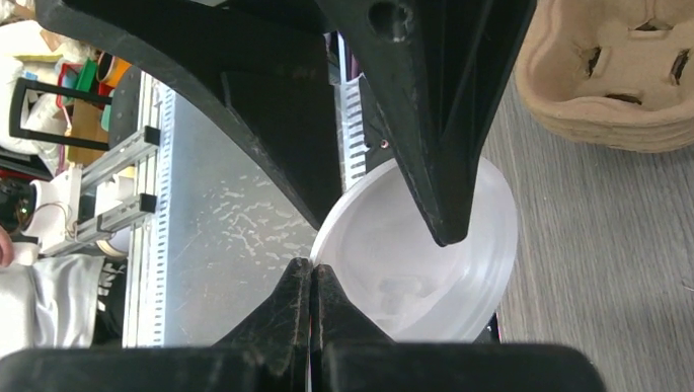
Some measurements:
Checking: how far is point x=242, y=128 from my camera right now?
Looks like 14.1 cm.
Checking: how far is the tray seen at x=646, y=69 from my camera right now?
Looks like 27.3 cm.
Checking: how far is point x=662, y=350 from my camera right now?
Looks like 27.0 cm.
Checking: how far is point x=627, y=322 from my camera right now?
Looks like 28.4 cm.
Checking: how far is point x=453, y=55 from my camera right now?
Looks like 11.9 cm.
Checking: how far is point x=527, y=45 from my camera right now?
Looks like 27.9 cm.
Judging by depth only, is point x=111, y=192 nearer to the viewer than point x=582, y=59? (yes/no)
No.
